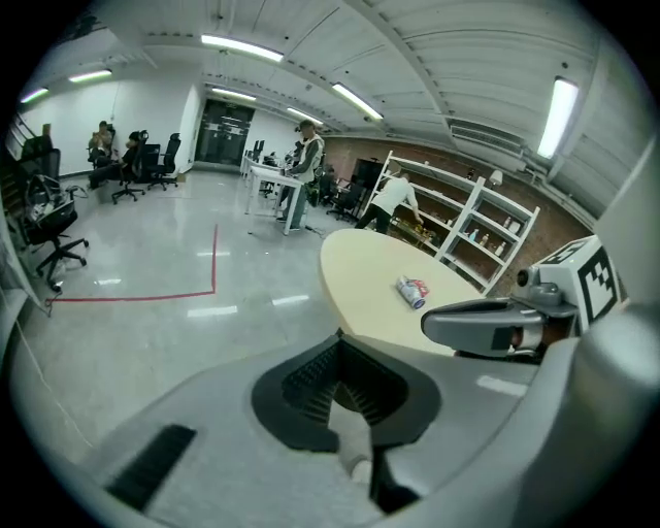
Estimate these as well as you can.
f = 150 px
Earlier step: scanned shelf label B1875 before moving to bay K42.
**Which has the lower depth value, the can at 413,294 or point 479,227?**
The can at 413,294.

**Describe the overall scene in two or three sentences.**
A robot's wrist camera looks out over a large indoor workspace with a shiny pale floor, a rounded cream table and white shelves against a brick wall. Several people are around the room, some seated on office chairs and others standing near desks or shelves. Red tape marks a corner on the floor, and parts of the robot fill the foreground.

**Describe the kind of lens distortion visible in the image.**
Strong fisheye curvature with dark corners

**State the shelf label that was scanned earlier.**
The shelf label scanned earlier was B1875.

**Point 425,231 — depth (feet)?**
9.1ft.

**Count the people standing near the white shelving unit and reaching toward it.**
One person

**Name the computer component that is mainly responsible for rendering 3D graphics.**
The graphics processing unit (GPU)

